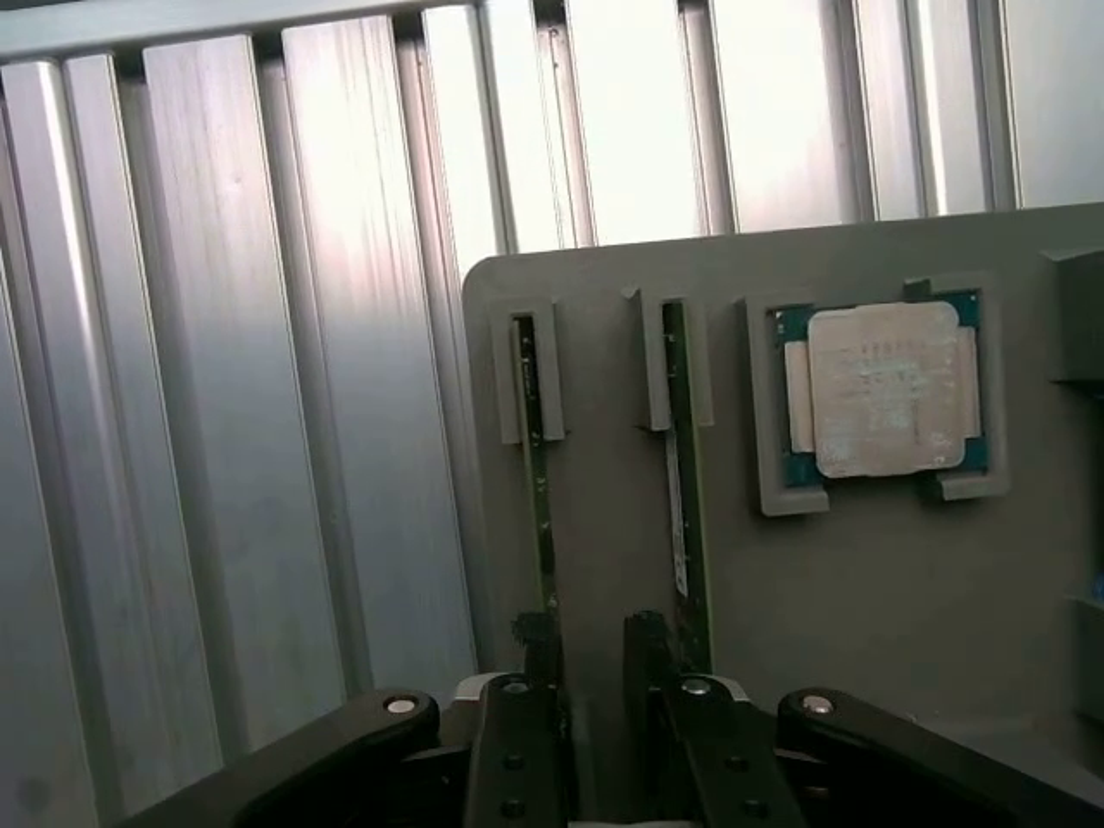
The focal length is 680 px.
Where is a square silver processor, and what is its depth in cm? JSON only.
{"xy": [890, 392], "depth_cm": 17.0}
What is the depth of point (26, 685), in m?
0.200
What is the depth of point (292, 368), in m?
0.195
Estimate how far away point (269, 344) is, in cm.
19.5
